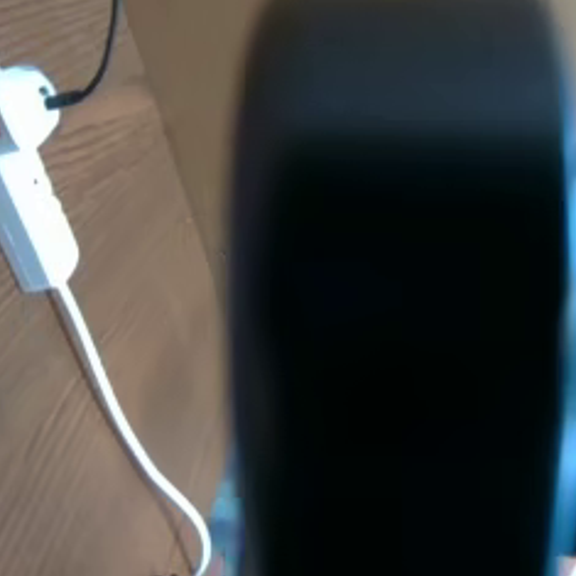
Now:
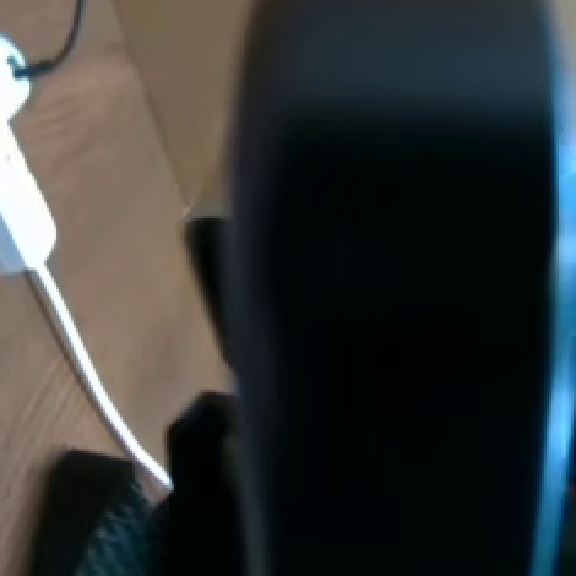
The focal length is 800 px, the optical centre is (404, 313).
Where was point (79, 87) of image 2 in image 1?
[102, 116]
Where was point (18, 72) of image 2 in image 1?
[49, 101]
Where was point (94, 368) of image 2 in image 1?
[110, 386]
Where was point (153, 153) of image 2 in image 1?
[168, 180]
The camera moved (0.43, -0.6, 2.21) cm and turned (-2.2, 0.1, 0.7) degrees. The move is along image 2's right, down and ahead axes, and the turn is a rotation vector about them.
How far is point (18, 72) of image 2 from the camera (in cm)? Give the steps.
Same point in image 1: (49, 101)
Lens distortion: small
With the camera's turn undone = (49, 101) rotated by (2.2, -0.1, -0.7) degrees = (41, 72)
Disparity in x = 41 - 18 = 23 px
Pixels from centre = 41 - 404 = -363 px
Depth = (focal length · move right - pixels from centre · move ahead) / disparity = (800 · 0.43 - (-363) · 2.21) / 23 = (344 - (-802.23)) / 23 = 1146.23 / 23 = 49.8 cm
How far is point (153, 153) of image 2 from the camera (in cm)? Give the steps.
Same point in image 1: (168, 180)
Lens distortion: small
With the camera's turn undone = (168, 180) rotated by (2.2, -0.1, -0.7) degrees = (163, 151)
Disparity in x = 163 - 153 = 10 px
Pixels from centre = 163 - 404 = -241 px
Depth = (focal length · move right - pixels from centre · move ahead) / disparity = (800 · 0.43 - (-241) · 2.21) / 10 = (344 - (-532.61)) / 10 = 876.61 / 10 = 87.7 cm
